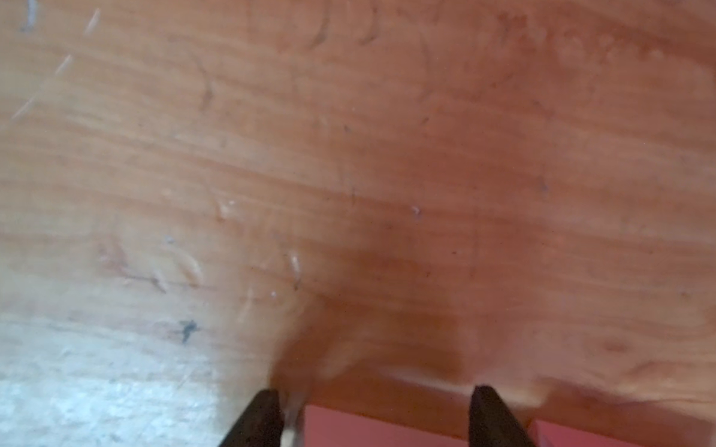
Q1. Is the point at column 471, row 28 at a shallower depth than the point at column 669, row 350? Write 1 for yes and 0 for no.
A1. 1

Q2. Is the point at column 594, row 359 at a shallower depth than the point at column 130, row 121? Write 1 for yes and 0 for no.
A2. 0

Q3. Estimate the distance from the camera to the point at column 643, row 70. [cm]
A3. 9.3 cm.

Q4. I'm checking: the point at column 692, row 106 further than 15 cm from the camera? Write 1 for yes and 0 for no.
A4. 0

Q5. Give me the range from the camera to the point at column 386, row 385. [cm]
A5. 10.5 cm.

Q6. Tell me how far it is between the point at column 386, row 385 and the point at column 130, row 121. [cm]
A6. 8.2 cm.

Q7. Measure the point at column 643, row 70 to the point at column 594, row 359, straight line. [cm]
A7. 7.1 cm.

